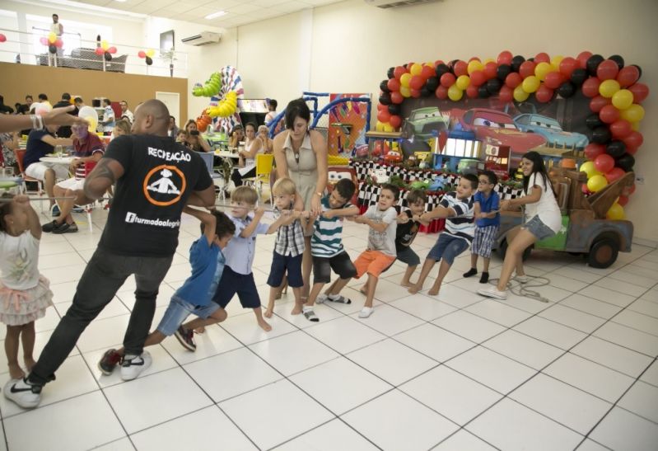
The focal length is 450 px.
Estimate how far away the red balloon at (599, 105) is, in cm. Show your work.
Edge pixels: (591, 110), (610, 98)
Physical size ≈ 30.6 cm
Apparent size = √((610 − 591)² + (110 − 98)²) = 22 px
Depth = focal length × physical size / apparent size = 450 × 30.6 / 22 = 625.9 cm
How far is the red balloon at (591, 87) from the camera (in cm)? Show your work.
Edge pixels: (591, 76), (591, 98)
Physical size ≈ 28.8 cm
Apparent size = 98 − 76 = 22 px
Depth = focal length × physical size / apparent size = 450 × 28.8 / 22 = 589.1 cm
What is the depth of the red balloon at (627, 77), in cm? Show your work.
Edge pixels: (618, 82), (639, 68)
Physical size ≈ 31.8 cm
Apparent size = √((639 − 618)² + (82 − 68)²) = 25 px
Depth = focal length × physical size / apparent size = 450 × 31.8 / 25 = 572.4 cm
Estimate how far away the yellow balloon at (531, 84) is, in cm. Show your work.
Edge pixels: (521, 83), (540, 83)
Physical size ≈ 28.2 cm
Apparent size = 540 − 521 = 19 px
Depth = focal length × physical size / apparent size = 450 × 28.2 / 19 = 667.9 cm
